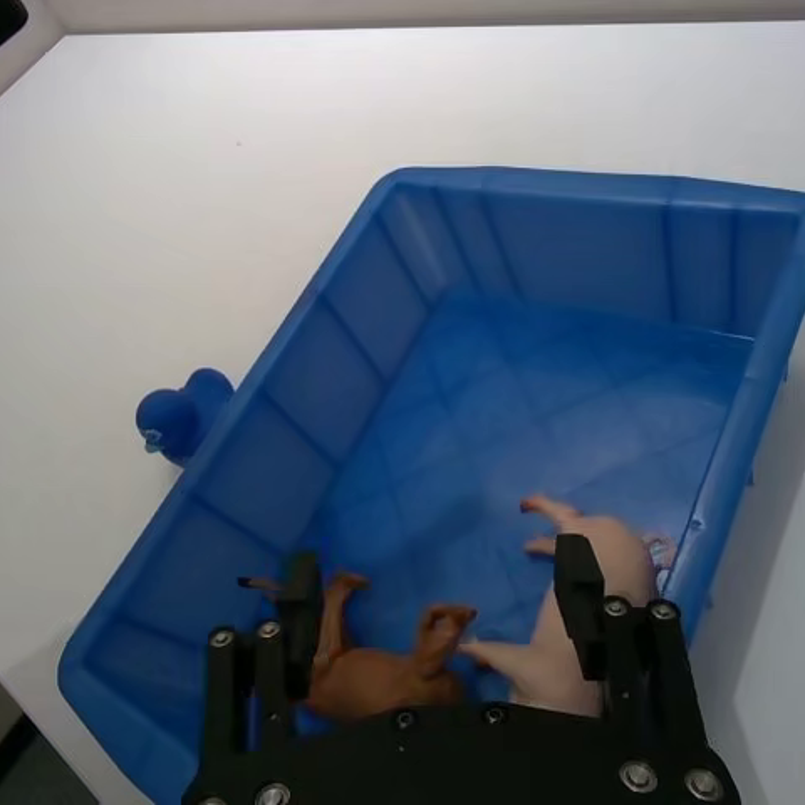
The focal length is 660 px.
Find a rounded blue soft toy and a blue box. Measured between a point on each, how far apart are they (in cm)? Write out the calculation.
Rounded blue soft toy: at (175, 420), depth: about 32.0 cm
Blue box: at (510, 334), depth: about 31.1 cm
Offset in the image plane: about 16.6 cm
Depth offset = 32.0 - 31.1 = 0.9 cm
Distance = sqrt(offset in the image plane^2 + depth offset^2) = sqrt(16.6^2 + 0.9^2) = 16.6 cm
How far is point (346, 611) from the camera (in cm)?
27.0
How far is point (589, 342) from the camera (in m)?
0.294
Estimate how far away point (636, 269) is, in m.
0.263
